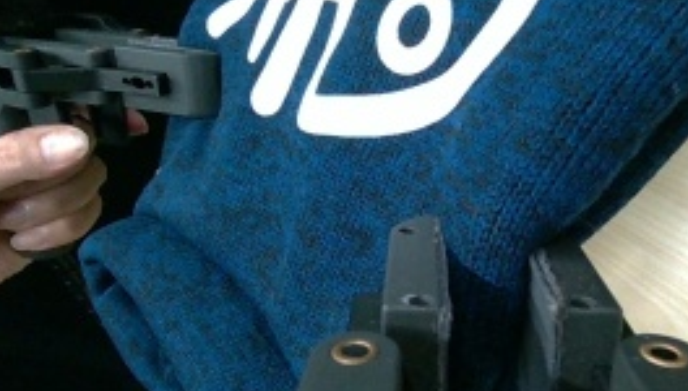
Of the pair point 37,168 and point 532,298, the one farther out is point 37,168.
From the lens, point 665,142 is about 10 cm away.
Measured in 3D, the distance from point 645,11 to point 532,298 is 5 cm.
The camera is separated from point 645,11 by 8 cm.
